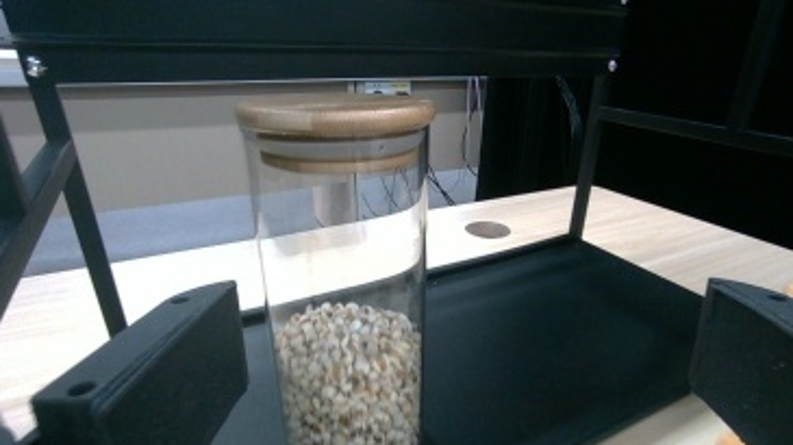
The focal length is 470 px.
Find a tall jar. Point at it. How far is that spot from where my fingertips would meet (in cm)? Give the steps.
Where the fingertips would meet: pixel (470, 292), depth ≈ 11.4 cm
Tall jar: pixel (335, 146), depth ≈ 15.5 cm
Ahead = object depth - fingertip depth = 15.5 - 11.4 = 4.1 cm
Right of the fingertips ≈ -4.1 cm
Down from the fingertips ≈ -4.5 cm
Straight-line distance = √(ahead² + right² + down²) = √(4.1² + (-4.1)² + (-4.5)²) = 7.3 cm
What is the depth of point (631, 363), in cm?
32.2
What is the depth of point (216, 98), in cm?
170.3
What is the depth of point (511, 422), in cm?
26.8
